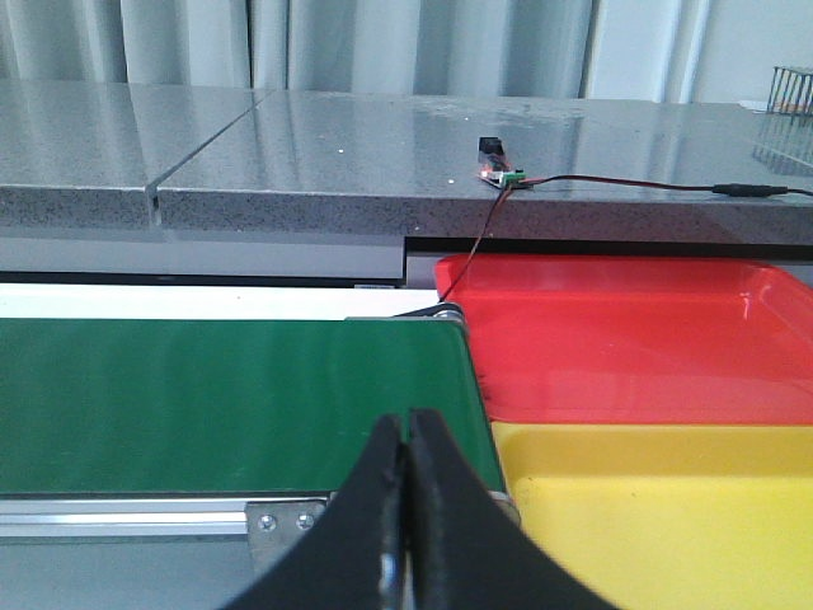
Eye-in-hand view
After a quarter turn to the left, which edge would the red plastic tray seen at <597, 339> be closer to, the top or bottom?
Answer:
top
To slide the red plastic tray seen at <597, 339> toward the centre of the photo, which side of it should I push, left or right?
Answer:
right
